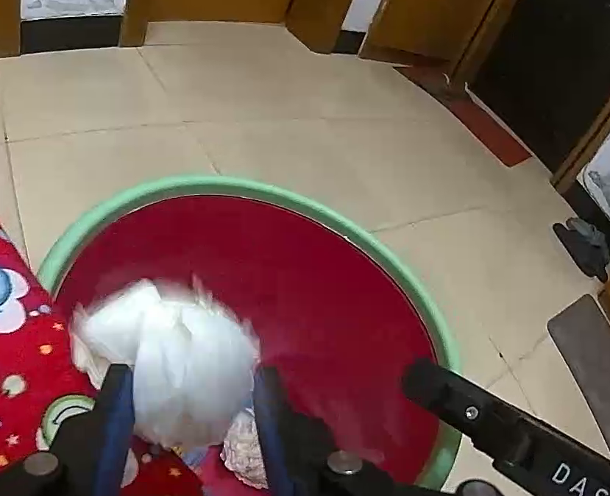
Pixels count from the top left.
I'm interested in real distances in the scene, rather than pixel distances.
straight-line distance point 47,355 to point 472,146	202 cm
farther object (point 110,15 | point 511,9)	Point 511,9
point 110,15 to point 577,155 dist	217 cm
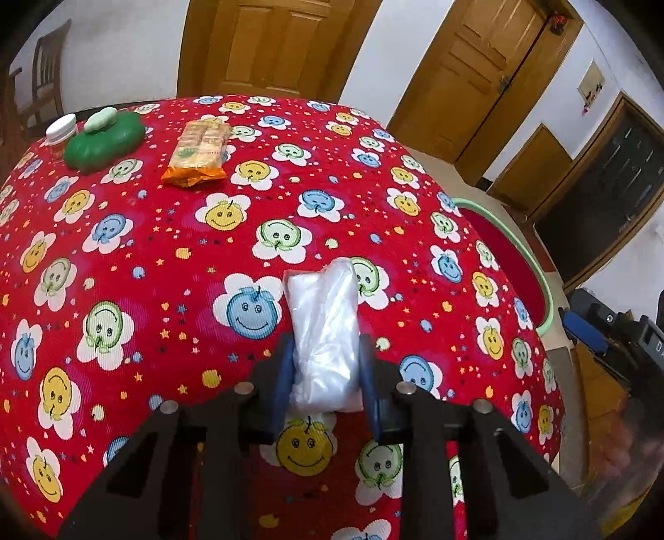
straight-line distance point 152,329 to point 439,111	210 cm
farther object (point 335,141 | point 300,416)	Point 335,141
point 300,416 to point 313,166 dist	20 cm
